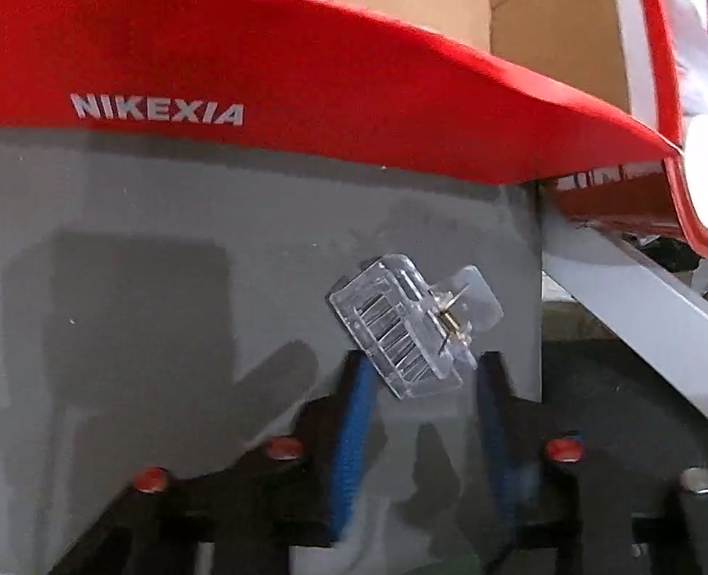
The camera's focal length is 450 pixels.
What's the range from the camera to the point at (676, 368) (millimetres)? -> Somewhere near 174 mm.
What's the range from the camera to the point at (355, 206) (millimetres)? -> Somewhere near 182 mm.
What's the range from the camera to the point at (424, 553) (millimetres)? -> Somewhere near 183 mm.
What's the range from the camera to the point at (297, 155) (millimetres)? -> Somewhere near 172 mm.
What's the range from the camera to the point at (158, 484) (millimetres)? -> Somewhere near 73 mm.
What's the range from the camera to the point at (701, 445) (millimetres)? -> Somewhere near 158 mm.
